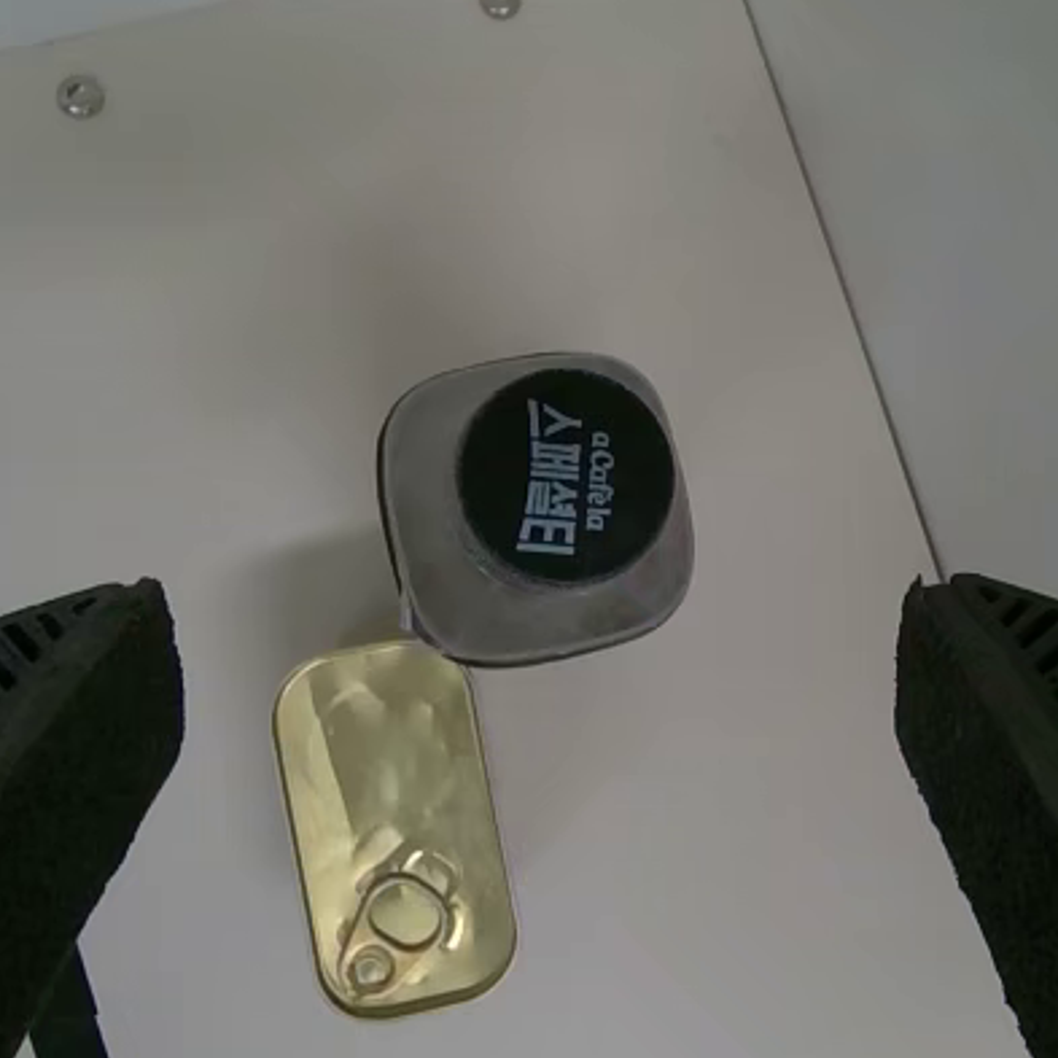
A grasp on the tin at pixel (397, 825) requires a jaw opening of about 2.1 in.
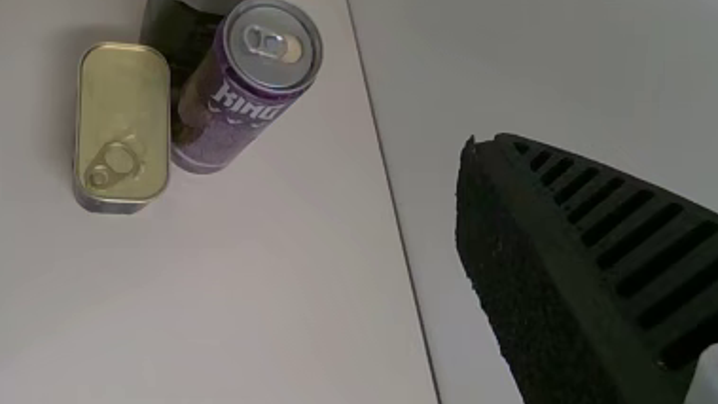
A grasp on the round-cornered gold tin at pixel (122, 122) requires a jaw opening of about 2.2 in.
